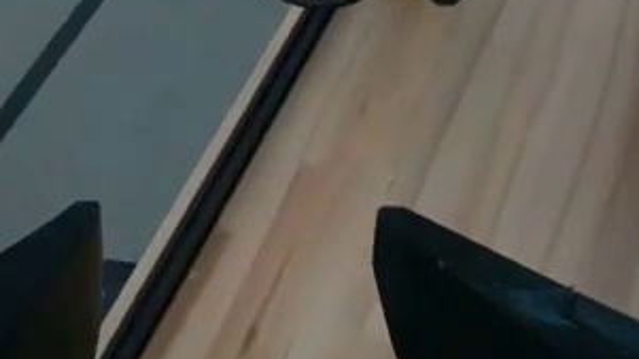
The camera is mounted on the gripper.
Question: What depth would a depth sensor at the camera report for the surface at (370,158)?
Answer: 55.2 centimeters

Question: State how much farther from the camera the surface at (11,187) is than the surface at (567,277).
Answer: 111.4 centimeters

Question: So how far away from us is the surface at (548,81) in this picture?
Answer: 56.7 centimeters

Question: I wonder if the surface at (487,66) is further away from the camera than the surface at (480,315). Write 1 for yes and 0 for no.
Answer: 1

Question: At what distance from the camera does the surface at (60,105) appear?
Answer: 171.9 centimeters

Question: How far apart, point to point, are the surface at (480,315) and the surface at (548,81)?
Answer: 51.7 centimeters

